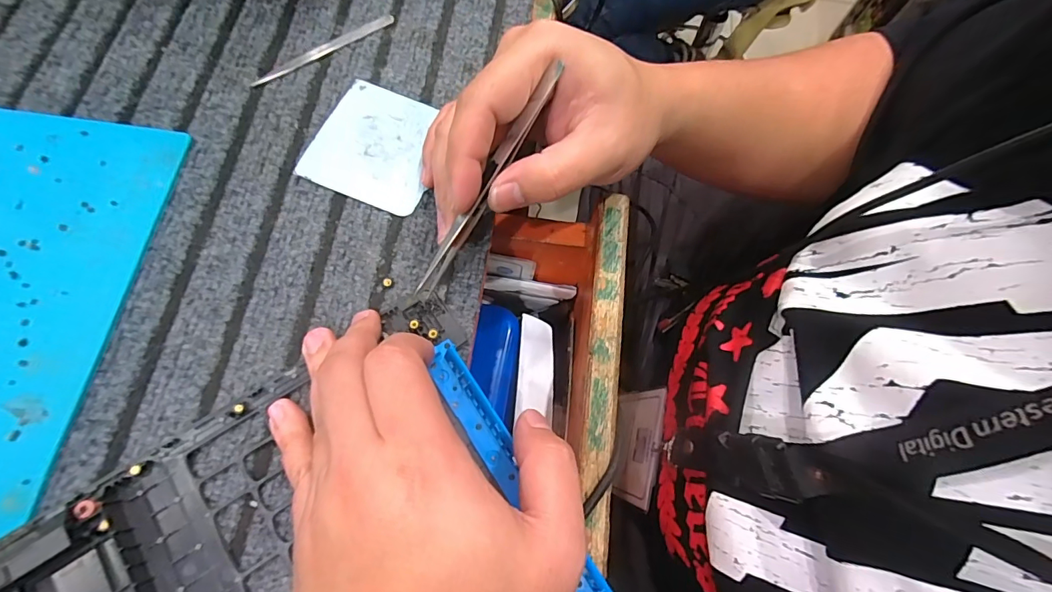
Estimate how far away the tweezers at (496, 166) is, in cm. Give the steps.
Edge pixels: (559, 61), (419, 300)
Actual span across the view ≈ 13.7 cm
Span in the image = √((559 − 419)² + (300 − 61)²) = 277 px
Focal length ≈ 470 px
Depth = focal length × actual span ÷ span in the image = 470 × 13.7 ÷ 277 = 23.2 cm
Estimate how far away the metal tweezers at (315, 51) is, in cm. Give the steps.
Edge pixels: (249, 86), (394, 16)
Actual span across the view ≈ 10.7 cm
Span in the image = √((394 − 249)² + (86 − 16)²) = 161 px
Depth = focal length × actual span ÷ span in the image = 470 × 10.7 ÷ 161 = 31.2 cm
